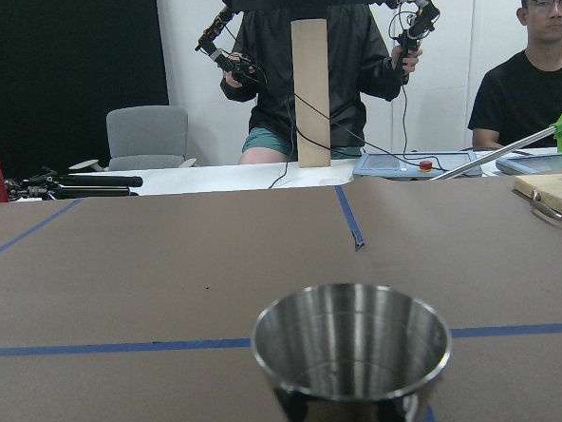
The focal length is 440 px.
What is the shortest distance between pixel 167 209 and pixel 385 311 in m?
0.533

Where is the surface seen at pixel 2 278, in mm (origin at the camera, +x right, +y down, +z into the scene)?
(-277, 67, 440)

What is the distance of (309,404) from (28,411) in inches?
9.24

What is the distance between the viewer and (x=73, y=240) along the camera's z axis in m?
0.527

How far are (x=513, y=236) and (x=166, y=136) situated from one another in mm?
2049

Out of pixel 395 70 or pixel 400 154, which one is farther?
pixel 395 70

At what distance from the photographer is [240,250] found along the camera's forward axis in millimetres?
465

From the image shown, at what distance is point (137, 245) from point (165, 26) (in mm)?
2155

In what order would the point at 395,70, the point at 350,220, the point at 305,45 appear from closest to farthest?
the point at 350,220, the point at 305,45, the point at 395,70

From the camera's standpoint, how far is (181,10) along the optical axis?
2325 mm

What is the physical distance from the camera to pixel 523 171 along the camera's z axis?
98.4cm

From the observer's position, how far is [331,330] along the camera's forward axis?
0.439ft

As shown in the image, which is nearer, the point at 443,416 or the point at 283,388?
the point at 283,388

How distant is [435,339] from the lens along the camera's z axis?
112 millimetres

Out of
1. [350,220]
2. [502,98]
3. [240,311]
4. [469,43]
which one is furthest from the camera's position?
[469,43]

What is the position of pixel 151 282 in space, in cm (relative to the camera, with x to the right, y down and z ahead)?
(-11.9, 6.6, 40.6)

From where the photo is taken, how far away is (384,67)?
144.2 cm

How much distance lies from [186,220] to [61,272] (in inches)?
6.57

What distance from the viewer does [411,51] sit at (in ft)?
4.051

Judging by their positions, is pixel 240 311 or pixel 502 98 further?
pixel 502 98

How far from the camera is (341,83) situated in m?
1.542

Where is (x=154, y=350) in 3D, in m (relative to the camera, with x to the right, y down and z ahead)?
(-0.088, 0.096, 0.306)

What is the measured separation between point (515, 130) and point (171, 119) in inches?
61.71
